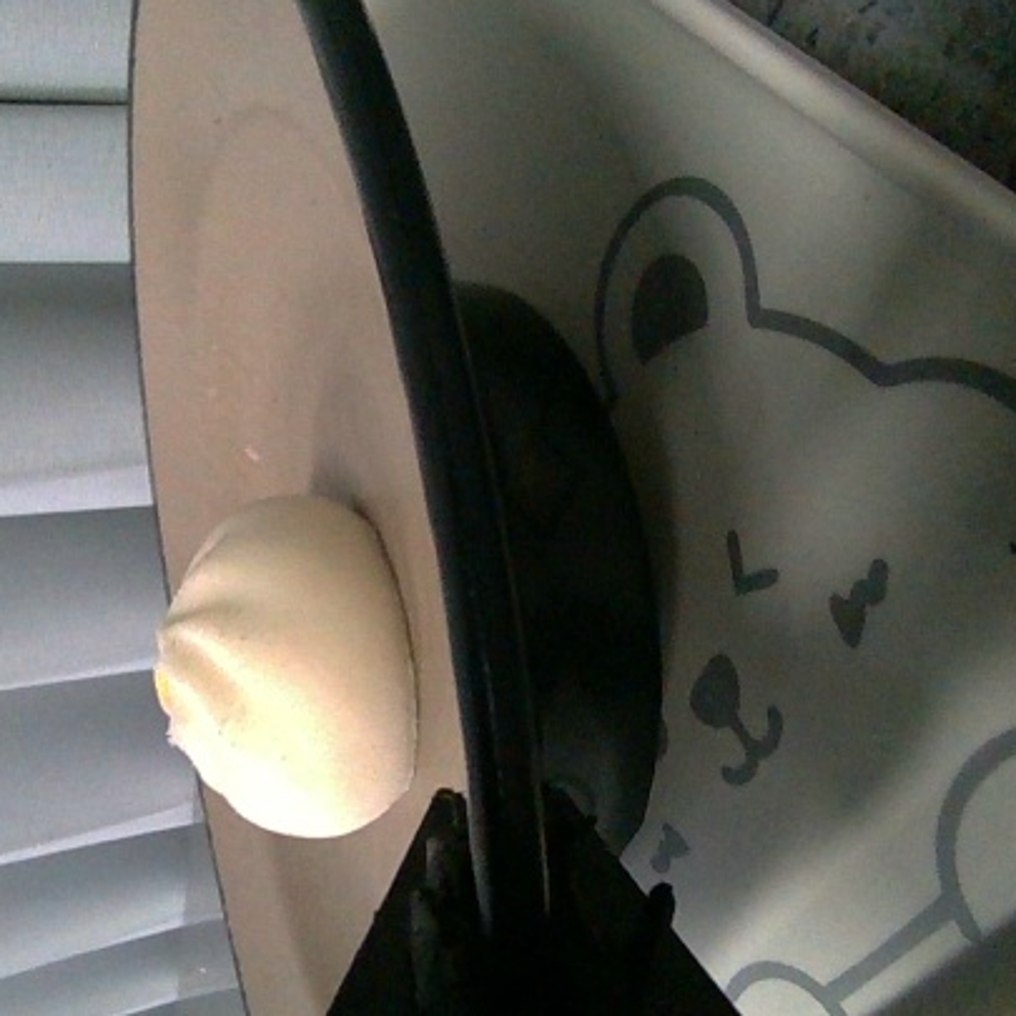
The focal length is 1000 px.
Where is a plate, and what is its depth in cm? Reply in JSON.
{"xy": [237, 304], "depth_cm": 20.1}
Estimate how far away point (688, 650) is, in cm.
14.0
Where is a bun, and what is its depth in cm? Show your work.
Location: (294, 661)
Endpoints: (263, 504), (304, 837)
Span in the image = √((304 − 263)² + (837 − 504)²) = 336 px
Actual span ≈ 5.5 cm
Distance from the camera = focal length × actual span ÷ span in the image = 1000 × 5.5 ÷ 336 = 16.4 cm
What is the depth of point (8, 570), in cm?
44.9
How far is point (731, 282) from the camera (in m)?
0.124
